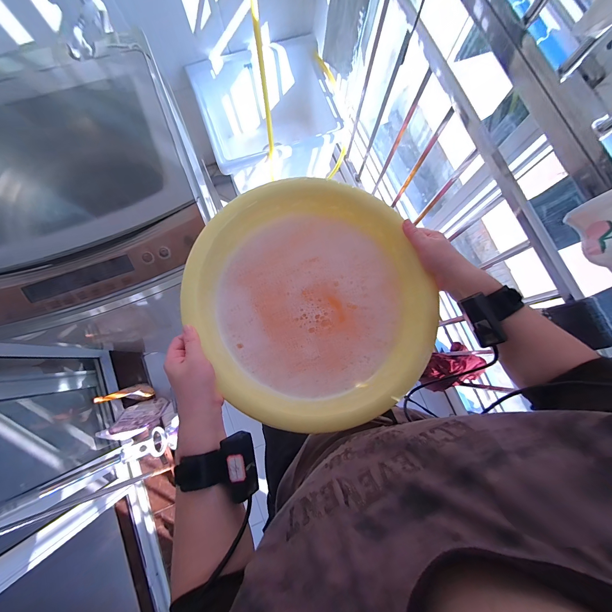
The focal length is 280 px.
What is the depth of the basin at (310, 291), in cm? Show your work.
Endpoints: (180, 306), (439, 306)
True size ≈ 41.6 cm
Size in the image = 439 − 180 = 259 px
Depth = focal length × true size / size in the image = 280 × 41.6 / 259 = 45.0 cm
